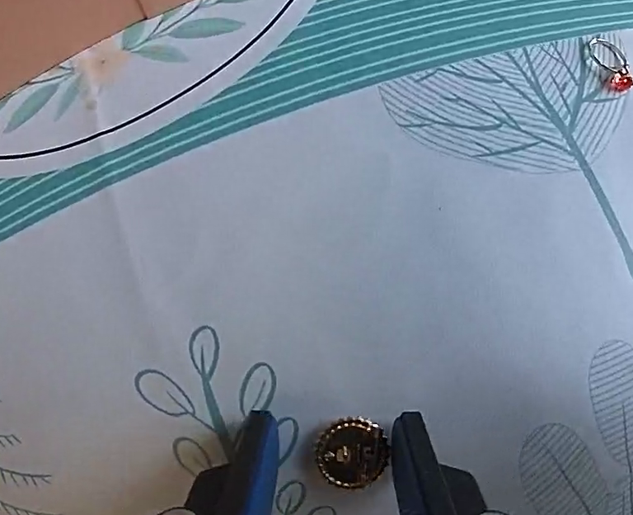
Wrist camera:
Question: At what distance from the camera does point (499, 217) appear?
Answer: 5.4 in.

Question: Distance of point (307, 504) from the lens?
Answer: 4.8 in.

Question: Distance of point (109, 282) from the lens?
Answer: 5.3 in.

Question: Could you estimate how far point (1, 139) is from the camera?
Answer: 5.7 in.

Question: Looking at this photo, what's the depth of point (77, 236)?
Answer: 5.4 in.

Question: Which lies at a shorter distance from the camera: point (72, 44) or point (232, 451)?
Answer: Point (232, 451).

